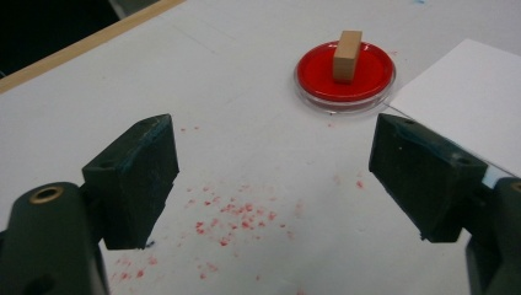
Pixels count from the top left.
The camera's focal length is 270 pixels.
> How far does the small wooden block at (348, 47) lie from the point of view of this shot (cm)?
Depth: 19.6 cm.
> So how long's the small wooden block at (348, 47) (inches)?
Maybe 1.6 in.
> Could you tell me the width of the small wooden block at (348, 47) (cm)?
roughly 1.6 cm
